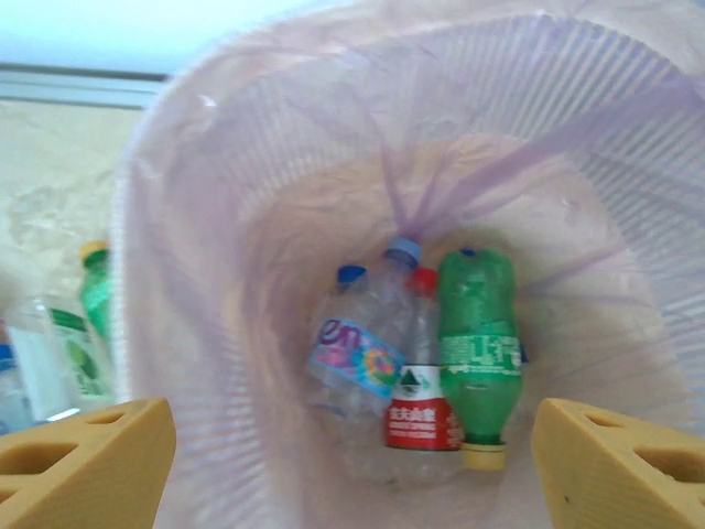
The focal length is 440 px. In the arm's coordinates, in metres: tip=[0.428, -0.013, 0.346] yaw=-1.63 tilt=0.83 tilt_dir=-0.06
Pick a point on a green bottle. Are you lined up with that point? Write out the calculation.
Green bottle: pixel (476, 343)
Spot straight below the gripper: (355, 423)
Error right in the picture: about 0.087 m
Error up in the picture: about 0.054 m
Picture right, in the arm's axes = (cos(yaw), sin(yaw)) = (cos(-1.63), sin(-1.63)) = (-0.059, -0.998)
Picture up, in the arm's axes = (-sin(yaw), cos(yaw)) = (0.998, -0.059)
Move = error right * picture right + error up * picture up = 0.087 * (-0.059, -0.998) + 0.054 * (0.998, -0.059) = (0.049, -0.090) m
Goal = tip + move = (0.428, -0.013) + (0.049, -0.090) = (0.477, -0.103) m
Distance to move = sqrt(0.049^2 + (-0.090)^2) = 0.102 m
Lined up (within 0.02 m)? 0.102 >= 0.02, so no
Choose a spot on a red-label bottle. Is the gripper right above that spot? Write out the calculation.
Red-label bottle: pixel (424, 411)
Spot straight below the gripper: (355, 423)
Error right in the picture: about 0.055 m
Error up in the picture: about 0.009 m
Picture right, in the arm's axes = (cos(yaw), sin(yaw)) = (cos(-1.63), sin(-1.63)) = (-0.059, -0.998)
Picture up, in the arm's axes = (-sin(yaw), cos(yaw)) = (0.998, -0.059)
Move = error right * picture right + error up * picture up = 0.055 * (-0.059, -0.998) + 0.009 * (0.998, -0.059) = (0.006, -0.055) m
Goal = tip + move = (0.428, -0.013) + (0.006, -0.055) = (0.434, -0.068) m
Distance to move = sqrt(0.006^2 + (-0.055)^2) = 0.055 m
Lined up (within 0.02 m)? 0.055 >= 0.02, so no
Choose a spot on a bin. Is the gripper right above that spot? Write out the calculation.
Bin: pixel (199, 332)
Spot straight below the gripper: (355, 423)
Error right in the picture: about -0.062 m
Error up in the picture: about 0.033 m
Picture right, in the arm's axes = (cos(yaw), sin(yaw)) = (cos(-1.63), sin(-1.63)) = (-0.059, -0.998)
Picture up, in the arm's axes = (-sin(yaw), cos(yaw)) = (0.998, -0.059)
Move = error right * picture right + error up * picture up = -0.062 * (-0.059, -0.998) + 0.033 * (0.998, -0.059) = (0.037, 0.060) m
Goal = tip + move = (0.428, -0.013) + (0.037, 0.060) = (0.465, 0.047) m
Distance to move = sqrt(0.037^2 + 0.060^2) = 0.070 m
Lined up (within 0.02 m)? 0.070 >= 0.02, so no
